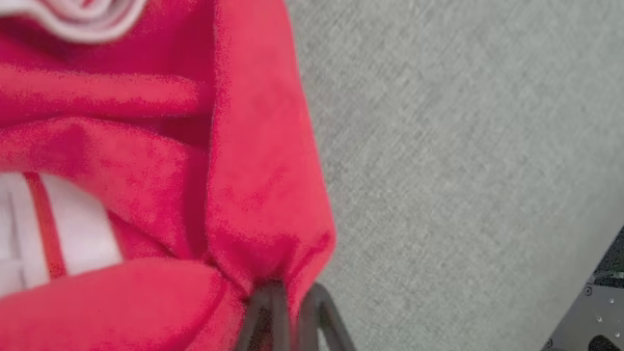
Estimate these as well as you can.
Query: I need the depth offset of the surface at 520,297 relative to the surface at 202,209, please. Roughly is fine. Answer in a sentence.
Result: Behind the surface at 202,209, at a greater camera distance, sits the surface at 520,297, by 6 cm.
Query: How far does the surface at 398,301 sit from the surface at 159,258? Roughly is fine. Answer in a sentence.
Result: The real-world distance between the surface at 159,258 and the surface at 398,301 is approximately 8 cm.
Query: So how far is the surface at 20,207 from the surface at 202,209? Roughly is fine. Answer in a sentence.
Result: The surface at 202,209 lies at a distance from the surface at 20,207 of about 4 cm.
